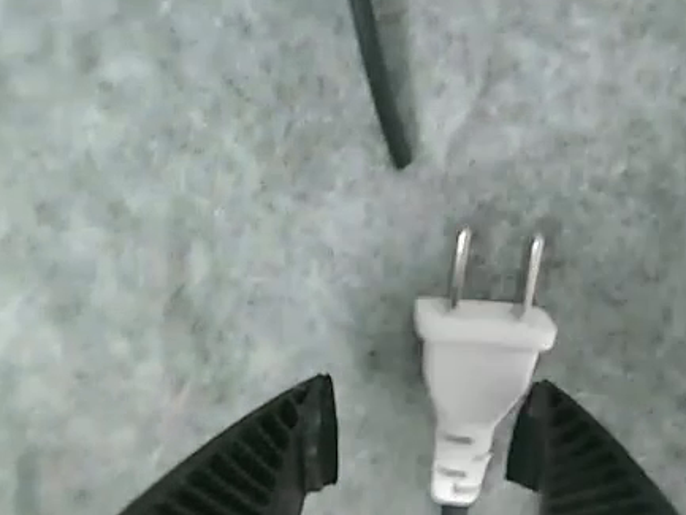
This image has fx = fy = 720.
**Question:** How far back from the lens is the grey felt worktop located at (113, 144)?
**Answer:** 13.4 cm

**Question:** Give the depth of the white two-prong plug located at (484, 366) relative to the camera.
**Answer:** 13.7 cm

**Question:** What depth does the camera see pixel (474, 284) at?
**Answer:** 14.3 cm

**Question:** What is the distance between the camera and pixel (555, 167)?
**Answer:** 13.7 cm

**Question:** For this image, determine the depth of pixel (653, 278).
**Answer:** 14.4 cm

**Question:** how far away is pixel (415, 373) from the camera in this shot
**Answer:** 14.7 cm

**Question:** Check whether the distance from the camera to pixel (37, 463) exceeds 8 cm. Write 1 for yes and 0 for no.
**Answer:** 1

